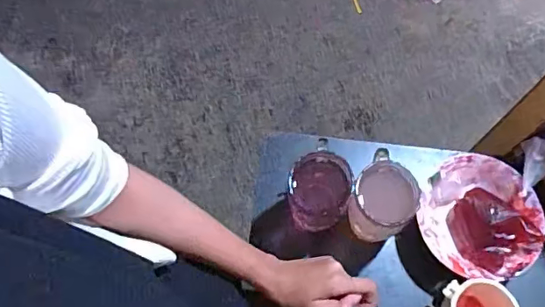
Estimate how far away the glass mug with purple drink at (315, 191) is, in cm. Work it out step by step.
Edges: (321, 139), (320, 232)
Real size ~ 11.5 cm
Size in pixels = sqrt((321 - 320)**2 + (232 - 139)**2) = 93 px
Focal length ~ 490 px
Depth = focal length * real size / size in pixels = 490 * 11.5 / 93 = 60.6 cm
